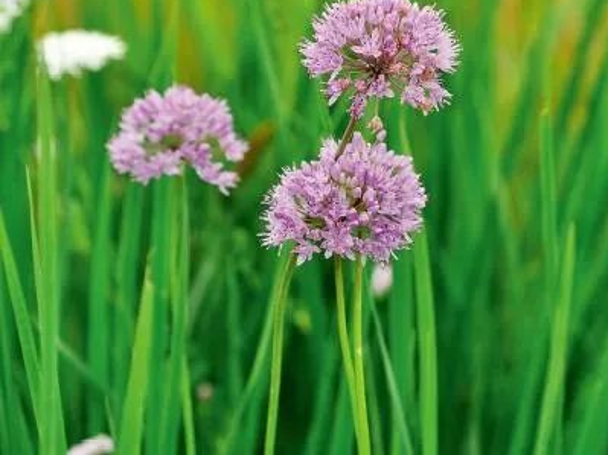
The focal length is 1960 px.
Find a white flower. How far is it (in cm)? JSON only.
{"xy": [78, 52], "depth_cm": 64.9}
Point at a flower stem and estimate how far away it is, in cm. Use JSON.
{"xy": [345, 341], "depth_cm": 46.4}
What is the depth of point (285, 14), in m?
0.69
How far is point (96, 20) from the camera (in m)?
0.81
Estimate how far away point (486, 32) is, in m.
0.70
